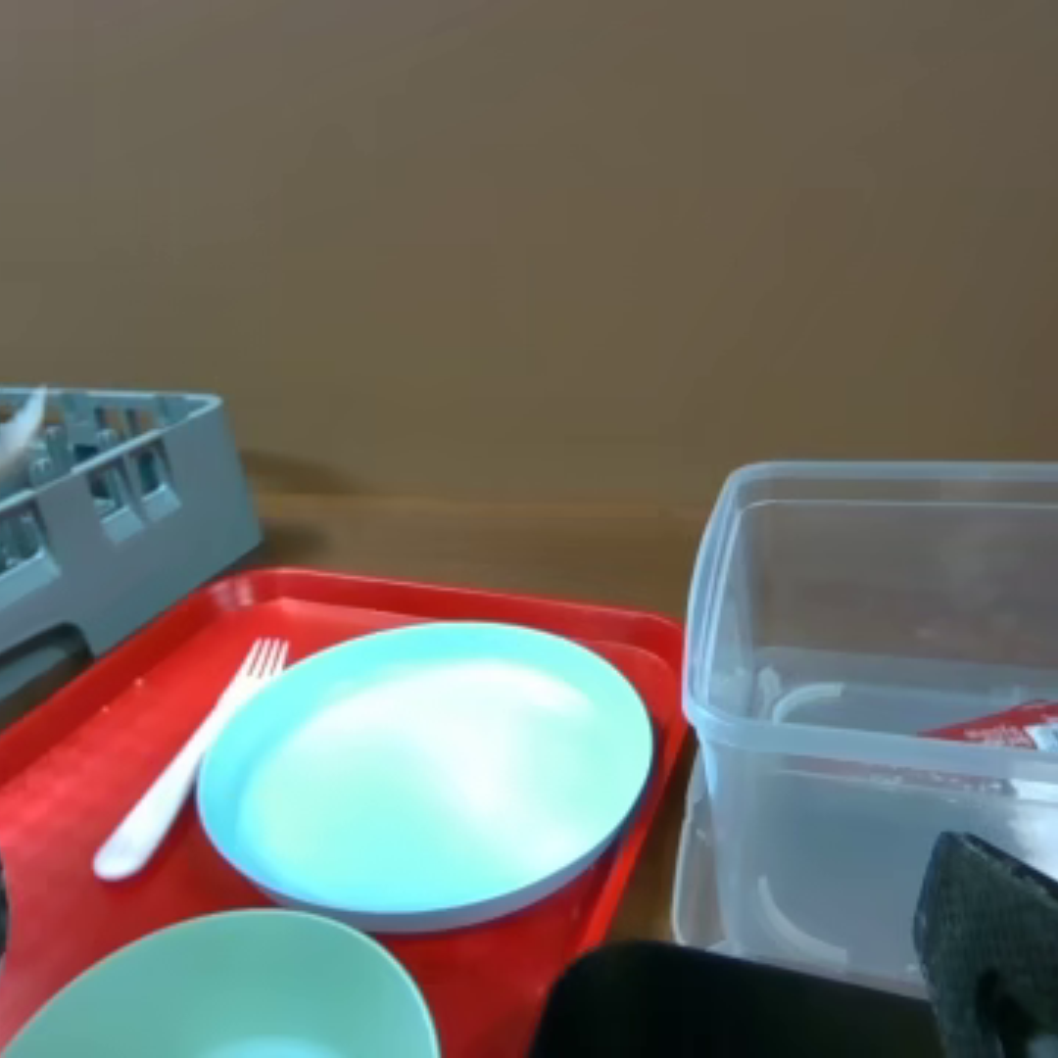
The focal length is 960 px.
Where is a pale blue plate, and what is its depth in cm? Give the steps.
Location: (421, 783)
Edge pixels: (201, 777), (645, 777)
Apparent size = 645 - 201 = 444 px
True size ~ 18.0 cm
Distance = focal length * true size / apparent size = 960 * 18.0 / 444 = 38.9 cm
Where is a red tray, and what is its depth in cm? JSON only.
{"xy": [48, 783], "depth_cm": 42.7}
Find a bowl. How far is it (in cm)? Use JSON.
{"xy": [271, 983], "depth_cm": 27.7}
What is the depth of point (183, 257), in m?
0.67
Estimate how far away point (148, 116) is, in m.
0.63
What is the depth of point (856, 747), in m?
0.24
